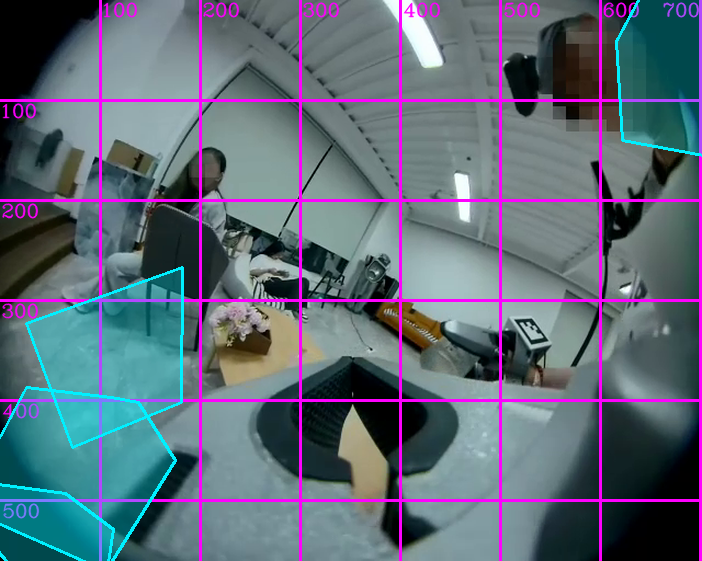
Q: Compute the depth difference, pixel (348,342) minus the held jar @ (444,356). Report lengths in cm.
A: ~185 centimeters
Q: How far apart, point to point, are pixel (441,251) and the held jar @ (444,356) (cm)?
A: ~399 centimeters
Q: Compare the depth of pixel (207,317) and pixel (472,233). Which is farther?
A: pixel (472,233)
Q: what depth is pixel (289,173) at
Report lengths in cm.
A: ~209 centimeters
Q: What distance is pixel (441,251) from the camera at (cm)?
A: ~359 centimeters
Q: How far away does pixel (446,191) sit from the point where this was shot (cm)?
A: ~257 centimeters
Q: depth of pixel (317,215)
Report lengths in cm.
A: ~272 centimeters
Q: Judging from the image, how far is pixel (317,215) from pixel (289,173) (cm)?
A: ~83 centimeters
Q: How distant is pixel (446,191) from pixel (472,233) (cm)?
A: ~126 centimeters
